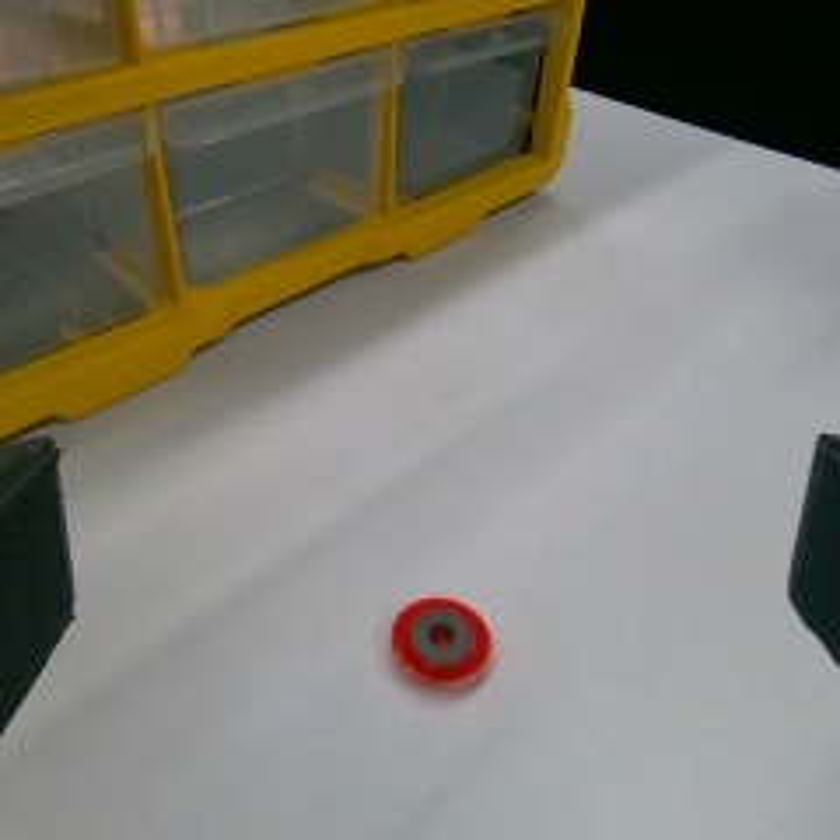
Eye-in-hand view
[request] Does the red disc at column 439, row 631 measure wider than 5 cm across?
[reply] no
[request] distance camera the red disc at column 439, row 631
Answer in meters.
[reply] Close to 0.225 m.
